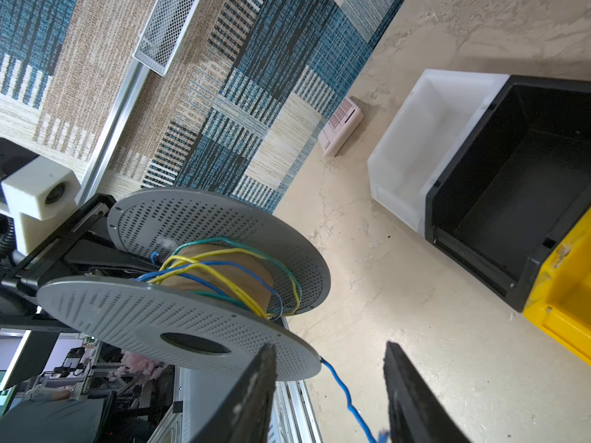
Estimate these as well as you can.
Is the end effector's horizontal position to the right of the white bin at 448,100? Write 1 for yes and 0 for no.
0
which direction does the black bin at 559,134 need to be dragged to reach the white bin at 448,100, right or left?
left
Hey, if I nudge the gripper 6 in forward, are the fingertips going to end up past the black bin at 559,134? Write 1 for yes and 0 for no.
0
